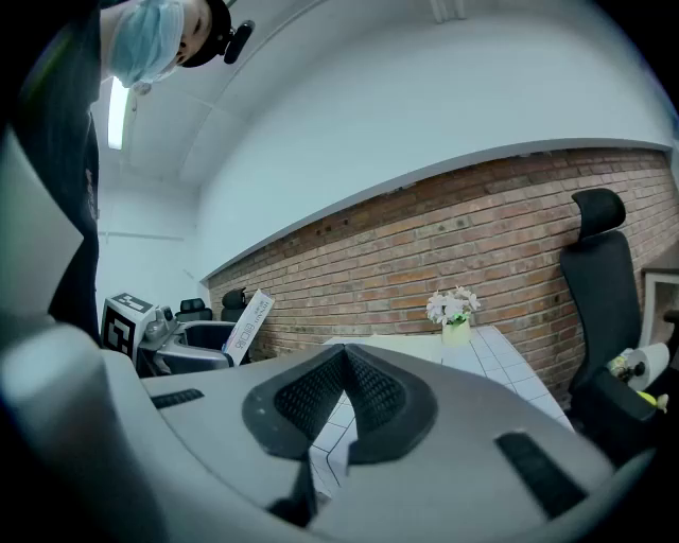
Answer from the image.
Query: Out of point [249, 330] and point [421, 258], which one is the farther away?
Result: point [421, 258]
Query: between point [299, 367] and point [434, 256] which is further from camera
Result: point [434, 256]
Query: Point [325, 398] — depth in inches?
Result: 2.9
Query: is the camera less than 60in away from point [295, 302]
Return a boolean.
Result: True
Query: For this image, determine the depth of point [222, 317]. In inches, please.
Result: 54.1
